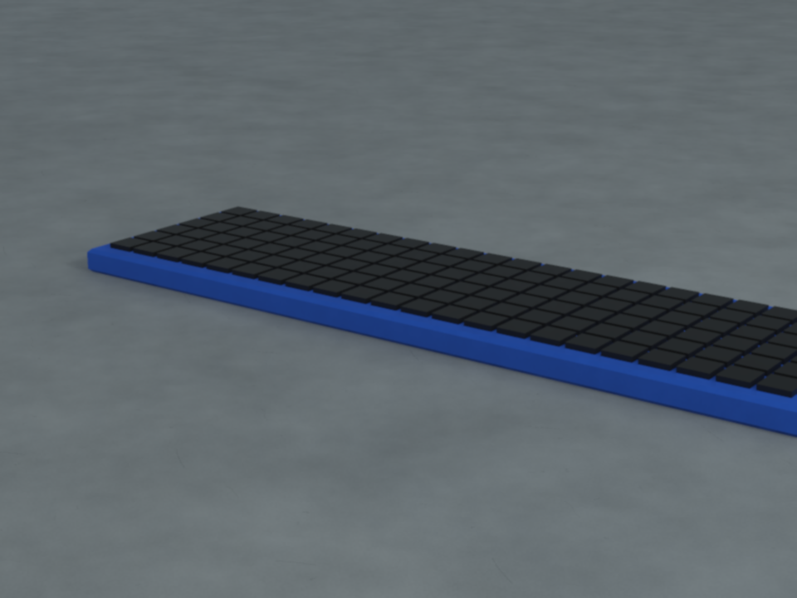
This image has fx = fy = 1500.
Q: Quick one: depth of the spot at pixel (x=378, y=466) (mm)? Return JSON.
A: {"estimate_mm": 605}
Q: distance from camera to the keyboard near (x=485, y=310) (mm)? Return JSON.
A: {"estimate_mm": 753}
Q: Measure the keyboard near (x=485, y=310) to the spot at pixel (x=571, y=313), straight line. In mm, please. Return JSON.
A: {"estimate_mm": 43}
